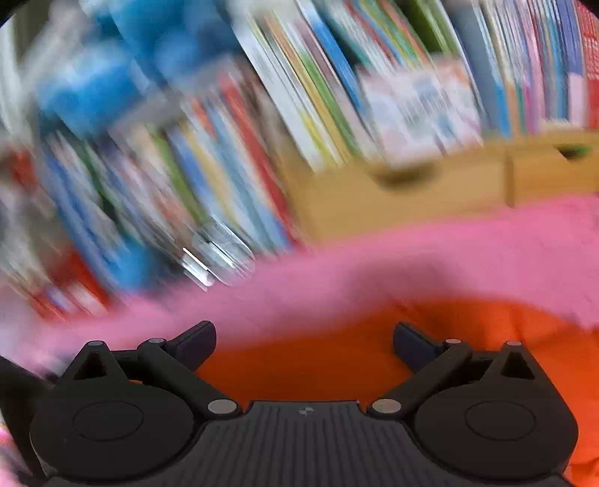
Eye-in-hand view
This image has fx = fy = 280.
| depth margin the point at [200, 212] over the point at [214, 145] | 2 inches |
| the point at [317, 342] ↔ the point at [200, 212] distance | 10 inches |
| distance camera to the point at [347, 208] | 11 inches |
